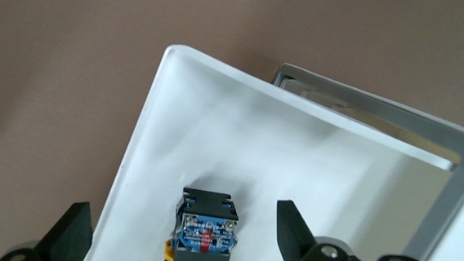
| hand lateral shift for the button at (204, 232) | right by 1.1 cm |
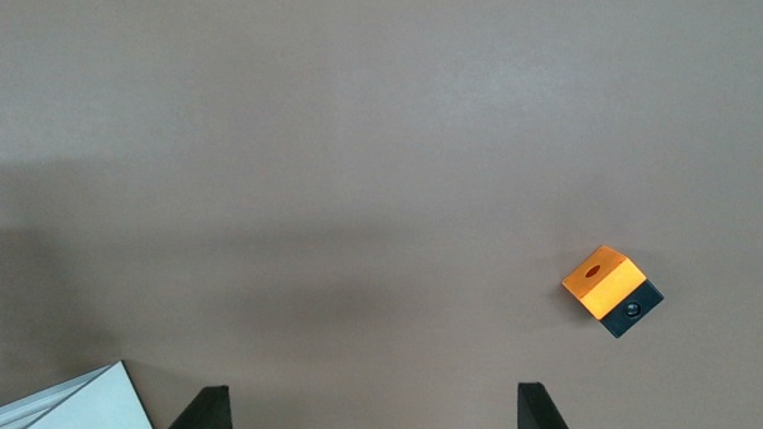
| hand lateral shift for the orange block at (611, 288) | right by 24.2 cm |
